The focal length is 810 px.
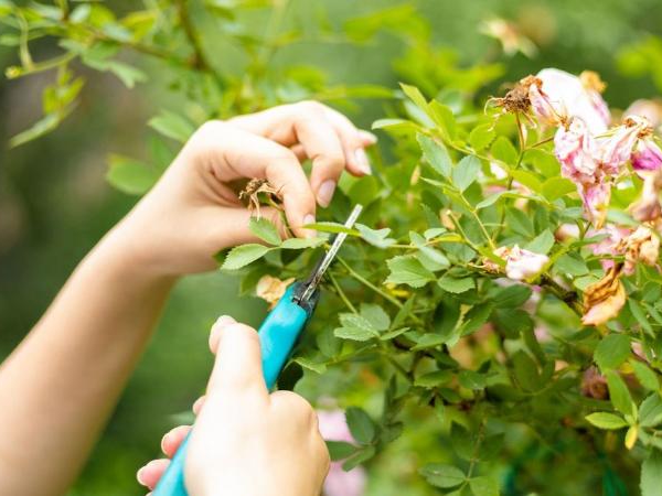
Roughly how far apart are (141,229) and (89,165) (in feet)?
11.4

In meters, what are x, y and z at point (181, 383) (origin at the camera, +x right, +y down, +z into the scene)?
(-0.56, 0.50, 3.03)

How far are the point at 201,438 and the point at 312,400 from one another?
429 millimetres

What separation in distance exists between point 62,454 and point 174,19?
18.0 inches

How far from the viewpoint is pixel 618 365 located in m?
0.43

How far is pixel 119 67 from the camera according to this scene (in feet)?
2.51

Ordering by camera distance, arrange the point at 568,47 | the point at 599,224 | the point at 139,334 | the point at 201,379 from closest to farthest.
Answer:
the point at 599,224 → the point at 139,334 → the point at 568,47 → the point at 201,379

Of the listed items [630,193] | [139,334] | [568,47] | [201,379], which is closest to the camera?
[630,193]

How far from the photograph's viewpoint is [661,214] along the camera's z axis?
396mm

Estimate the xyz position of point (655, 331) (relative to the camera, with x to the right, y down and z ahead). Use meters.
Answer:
(0.18, 0.05, 0.44)

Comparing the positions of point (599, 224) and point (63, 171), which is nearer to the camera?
point (599, 224)

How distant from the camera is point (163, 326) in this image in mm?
3072

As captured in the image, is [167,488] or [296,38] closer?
[167,488]

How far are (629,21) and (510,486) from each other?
7.72 ft

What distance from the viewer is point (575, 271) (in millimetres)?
434

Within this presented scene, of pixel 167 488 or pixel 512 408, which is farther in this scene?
pixel 512 408

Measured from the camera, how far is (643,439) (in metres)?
0.39

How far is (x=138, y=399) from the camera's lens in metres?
3.05

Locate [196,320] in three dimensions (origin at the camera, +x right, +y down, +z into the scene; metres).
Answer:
(-0.50, 0.27, 3.05)

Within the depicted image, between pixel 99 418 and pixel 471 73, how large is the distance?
51 cm

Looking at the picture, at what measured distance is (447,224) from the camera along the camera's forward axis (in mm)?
515

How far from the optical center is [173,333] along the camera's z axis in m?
3.05

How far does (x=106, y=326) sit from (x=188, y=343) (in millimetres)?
2330
